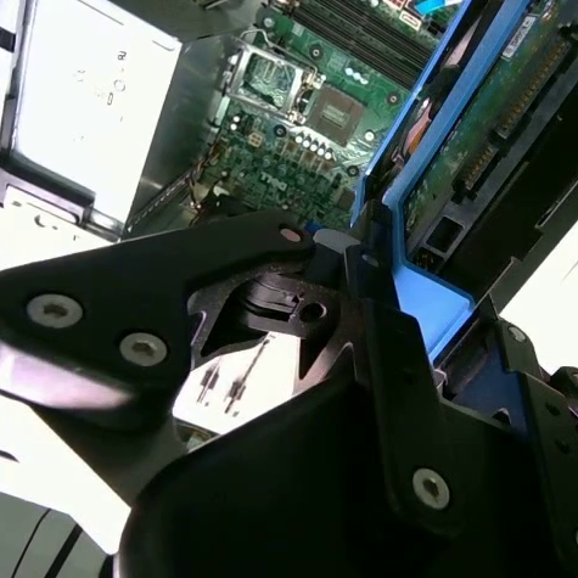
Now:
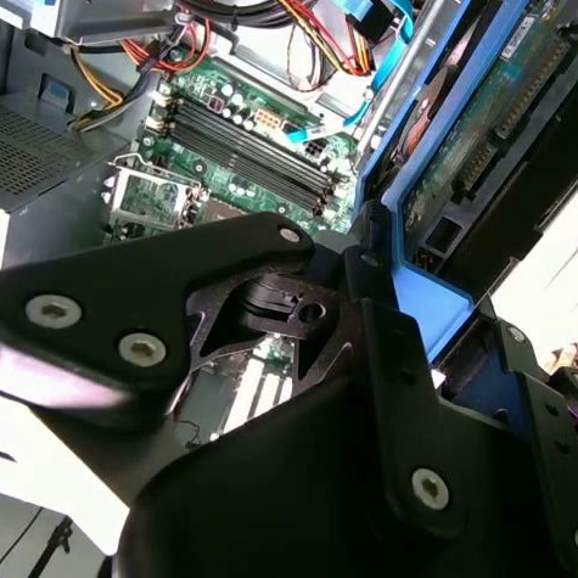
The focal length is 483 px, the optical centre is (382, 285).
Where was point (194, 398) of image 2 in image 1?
hidden
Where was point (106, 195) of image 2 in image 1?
[228, 74]
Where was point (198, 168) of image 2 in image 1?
[315, 53]
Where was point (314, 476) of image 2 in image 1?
on the gripper
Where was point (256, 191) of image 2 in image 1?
[369, 79]
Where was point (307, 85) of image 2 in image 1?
out of view
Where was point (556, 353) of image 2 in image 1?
out of view
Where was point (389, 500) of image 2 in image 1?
on the gripper
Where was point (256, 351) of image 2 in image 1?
hidden
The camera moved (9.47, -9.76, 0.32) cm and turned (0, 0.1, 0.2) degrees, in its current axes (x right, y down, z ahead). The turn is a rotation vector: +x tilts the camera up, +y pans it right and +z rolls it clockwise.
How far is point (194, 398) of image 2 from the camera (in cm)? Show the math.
Same point in image 1: hidden, so can't triangulate
Estimated depth ≈ 39.9 cm
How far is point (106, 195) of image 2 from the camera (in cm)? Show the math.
Same point in image 1: (228, 74)
Lens distortion: small
With the camera's turn undone = (228, 74) rotated by (0, -0.1, -0.2) degrees = (226, 74)
Parallax in y = 74 - 195 = -121 px
Pixels from centre = 74 - 285 = -211 px
Depth = (focal length · move down - pixels from centre · move ahead) / parallax = (483 · (-9.76) - (-211) · 0.32) / (-121) = (-4714.08 - (-67.52)) / (-121) = -4646.56 / (-121) = 38.4 cm
